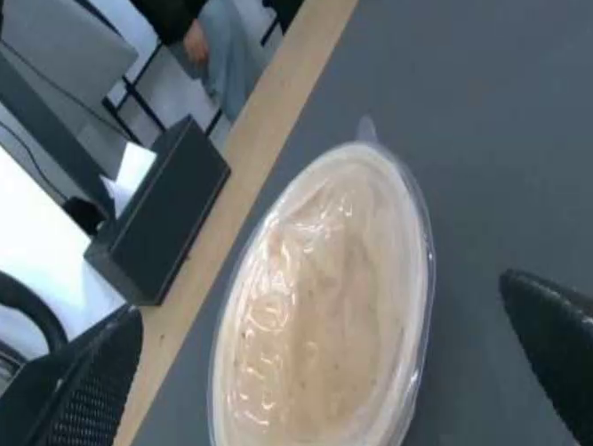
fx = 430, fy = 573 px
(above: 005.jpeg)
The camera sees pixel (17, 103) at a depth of 71 centimetres.
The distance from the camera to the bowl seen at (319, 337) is 29 centimetres.
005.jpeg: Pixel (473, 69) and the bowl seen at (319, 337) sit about 23 centimetres from each other.
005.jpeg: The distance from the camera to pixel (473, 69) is 39 centimetres.
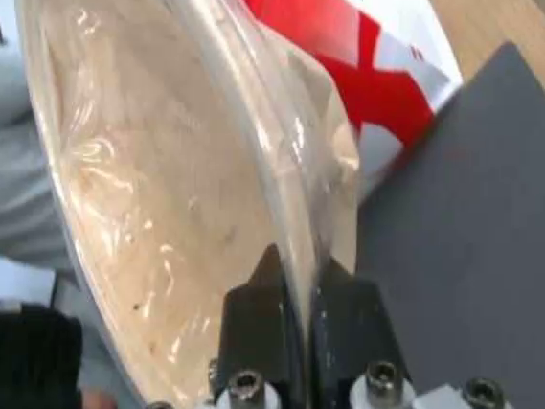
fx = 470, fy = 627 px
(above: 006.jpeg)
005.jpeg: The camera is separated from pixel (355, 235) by 29 centimetres.
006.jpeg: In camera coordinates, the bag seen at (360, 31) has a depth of 50 centimetres.
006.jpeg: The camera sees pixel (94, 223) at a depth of 20 centimetres.
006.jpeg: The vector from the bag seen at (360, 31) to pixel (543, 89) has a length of 18 centimetres.
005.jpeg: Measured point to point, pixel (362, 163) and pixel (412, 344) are 12 centimetres apart.
